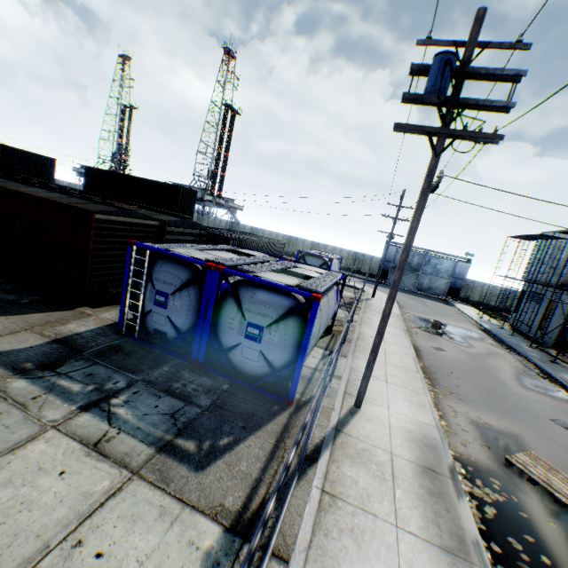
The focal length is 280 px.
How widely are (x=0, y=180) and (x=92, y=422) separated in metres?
12.5

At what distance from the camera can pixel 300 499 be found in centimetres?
492

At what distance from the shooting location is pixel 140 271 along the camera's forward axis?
8.73 metres

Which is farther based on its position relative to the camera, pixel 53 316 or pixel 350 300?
pixel 350 300

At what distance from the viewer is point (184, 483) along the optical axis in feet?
15.5

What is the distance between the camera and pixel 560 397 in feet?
43.4

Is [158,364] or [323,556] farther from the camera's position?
[158,364]

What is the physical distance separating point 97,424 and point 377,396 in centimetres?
750

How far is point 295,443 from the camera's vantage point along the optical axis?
3.14 m

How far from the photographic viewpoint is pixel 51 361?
6.97 m

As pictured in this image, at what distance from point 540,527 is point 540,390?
1049 centimetres

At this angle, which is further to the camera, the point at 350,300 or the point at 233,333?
the point at 350,300

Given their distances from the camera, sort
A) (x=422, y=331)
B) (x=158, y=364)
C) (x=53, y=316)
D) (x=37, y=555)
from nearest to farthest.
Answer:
(x=37, y=555) < (x=158, y=364) < (x=53, y=316) < (x=422, y=331)

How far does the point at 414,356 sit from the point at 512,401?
12.8ft

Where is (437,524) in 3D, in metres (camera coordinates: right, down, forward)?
(2.72, 4.28, 5.05)

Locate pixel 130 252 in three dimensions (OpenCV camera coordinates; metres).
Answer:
(-4.60, -0.95, 8.54)

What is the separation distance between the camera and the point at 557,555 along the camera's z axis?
5.24 meters

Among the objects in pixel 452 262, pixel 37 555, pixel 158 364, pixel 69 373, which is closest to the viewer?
pixel 37 555

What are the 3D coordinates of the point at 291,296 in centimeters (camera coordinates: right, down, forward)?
(20, 33, 738)

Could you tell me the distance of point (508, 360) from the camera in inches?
675

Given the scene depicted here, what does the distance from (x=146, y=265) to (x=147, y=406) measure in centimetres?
402

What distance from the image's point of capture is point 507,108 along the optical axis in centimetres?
641

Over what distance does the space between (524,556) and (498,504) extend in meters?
1.11
